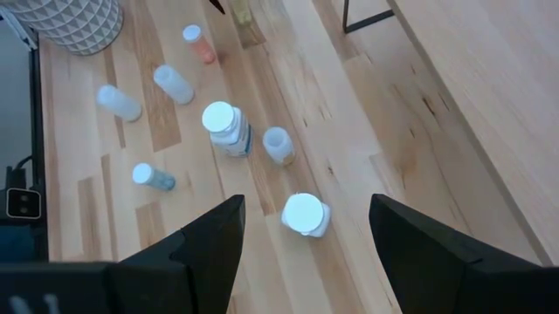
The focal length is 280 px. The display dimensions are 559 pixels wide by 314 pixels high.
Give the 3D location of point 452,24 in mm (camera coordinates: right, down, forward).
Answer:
(148, -118, 245)

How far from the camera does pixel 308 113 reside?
1.327 feet

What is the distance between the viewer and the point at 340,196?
1.196 feet

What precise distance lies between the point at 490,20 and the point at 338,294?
31.5 cm

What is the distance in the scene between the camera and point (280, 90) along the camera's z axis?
422 mm

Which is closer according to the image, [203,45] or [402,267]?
[402,267]

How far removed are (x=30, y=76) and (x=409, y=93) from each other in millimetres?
657

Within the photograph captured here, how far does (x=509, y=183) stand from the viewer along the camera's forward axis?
8.00 inches

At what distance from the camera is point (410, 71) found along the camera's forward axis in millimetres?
398

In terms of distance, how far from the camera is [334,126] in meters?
0.393

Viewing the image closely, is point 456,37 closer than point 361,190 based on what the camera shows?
Yes

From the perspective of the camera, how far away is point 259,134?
408 millimetres

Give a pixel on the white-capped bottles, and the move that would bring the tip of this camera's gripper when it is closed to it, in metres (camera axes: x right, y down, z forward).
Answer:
[305, 215], offset (0.011, 0.037, 0.173)

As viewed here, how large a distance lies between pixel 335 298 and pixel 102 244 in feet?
1.079

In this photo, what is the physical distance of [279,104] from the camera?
416 millimetres

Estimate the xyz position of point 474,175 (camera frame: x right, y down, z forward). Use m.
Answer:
(0.235, 0.020, 0.346)

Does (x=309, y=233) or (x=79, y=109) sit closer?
(x=309, y=233)

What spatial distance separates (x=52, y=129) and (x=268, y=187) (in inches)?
15.28
